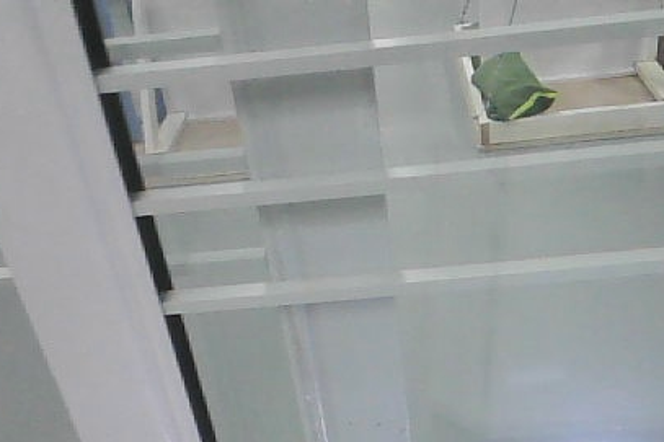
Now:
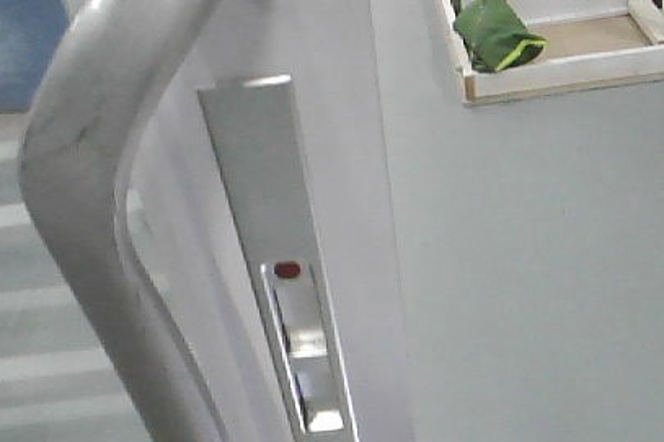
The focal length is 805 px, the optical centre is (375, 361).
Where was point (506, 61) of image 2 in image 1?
[519, 110]
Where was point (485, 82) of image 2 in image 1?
[499, 129]
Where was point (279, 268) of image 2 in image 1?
moved
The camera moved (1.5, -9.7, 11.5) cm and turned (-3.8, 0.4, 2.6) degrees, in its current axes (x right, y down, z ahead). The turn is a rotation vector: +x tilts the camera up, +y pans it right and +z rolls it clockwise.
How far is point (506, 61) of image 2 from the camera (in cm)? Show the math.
Match in image 1: (519, 110)
Lens distortion: small
Corrected for the turn = (519, 110) rotated by (3.8, -0.4, -2.6) degrees = (504, 44)
Disparity in y = 44 - 61 = -17 px
Pixels from centre = 44 - 361 = -317 px
Depth = (focal length * move down - pixels from centre * move ahead) / disparity = (805 * (-9.7) - (-317) * 11.5) / (-17) = (-7808.5 - (-3645.5)) / (-17) = -4163 / (-17) = 244.9 cm
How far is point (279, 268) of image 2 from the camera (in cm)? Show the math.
Match in image 1: it moved, so can't triangulate
Estimated depth: about 28.6 cm
